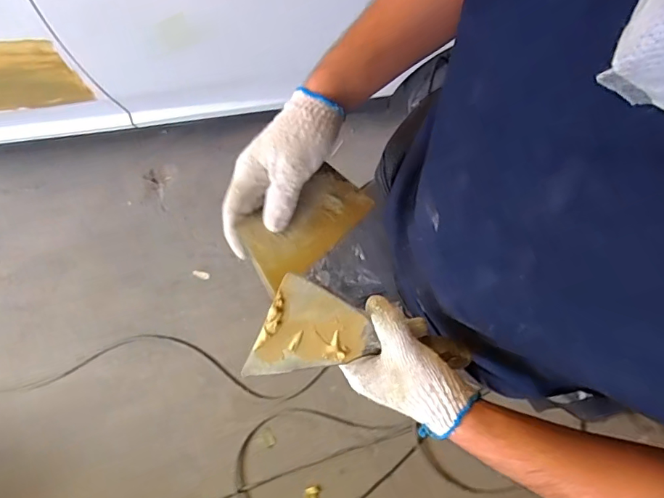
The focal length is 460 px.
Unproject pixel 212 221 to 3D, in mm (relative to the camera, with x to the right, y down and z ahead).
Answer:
(-389, -91, 1458)

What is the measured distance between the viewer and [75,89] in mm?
1056

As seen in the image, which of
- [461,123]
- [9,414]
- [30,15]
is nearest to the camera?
[461,123]

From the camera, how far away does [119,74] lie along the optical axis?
1.000m

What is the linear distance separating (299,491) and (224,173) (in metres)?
1.004

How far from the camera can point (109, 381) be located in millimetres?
1358

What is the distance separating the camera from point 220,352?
1406 mm

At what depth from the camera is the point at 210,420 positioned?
4.504ft

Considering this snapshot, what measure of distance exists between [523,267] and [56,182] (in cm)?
164.0

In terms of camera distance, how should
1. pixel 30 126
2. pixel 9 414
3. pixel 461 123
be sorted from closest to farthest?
pixel 461 123 < pixel 30 126 < pixel 9 414

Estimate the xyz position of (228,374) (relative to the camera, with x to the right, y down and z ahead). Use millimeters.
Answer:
(-323, 390, 1400)

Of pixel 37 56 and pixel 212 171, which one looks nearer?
pixel 37 56

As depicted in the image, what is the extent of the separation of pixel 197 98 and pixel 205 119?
0.128m

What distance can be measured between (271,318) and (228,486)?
1.181 m

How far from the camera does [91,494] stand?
4.298 feet

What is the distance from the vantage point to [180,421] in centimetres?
136.7

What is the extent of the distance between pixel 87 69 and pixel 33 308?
2.747 feet

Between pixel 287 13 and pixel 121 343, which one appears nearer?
pixel 287 13

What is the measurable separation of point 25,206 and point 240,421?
103.5cm

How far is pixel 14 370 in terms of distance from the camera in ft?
4.475

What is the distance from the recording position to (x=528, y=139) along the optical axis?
0.825ft

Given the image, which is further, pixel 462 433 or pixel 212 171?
pixel 212 171

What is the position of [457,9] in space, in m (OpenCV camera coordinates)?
(0.108, -0.209, 0.409)
